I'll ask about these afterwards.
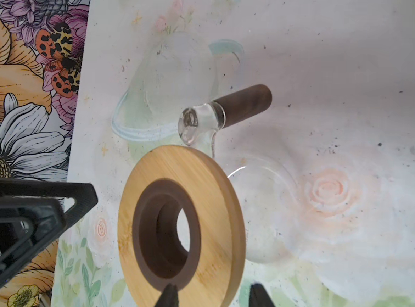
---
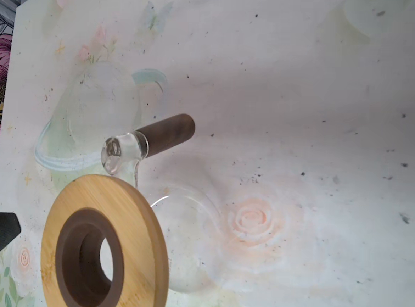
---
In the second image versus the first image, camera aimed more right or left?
Right.
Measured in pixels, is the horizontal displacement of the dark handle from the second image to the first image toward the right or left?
Right.
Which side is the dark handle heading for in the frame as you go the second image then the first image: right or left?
Right.
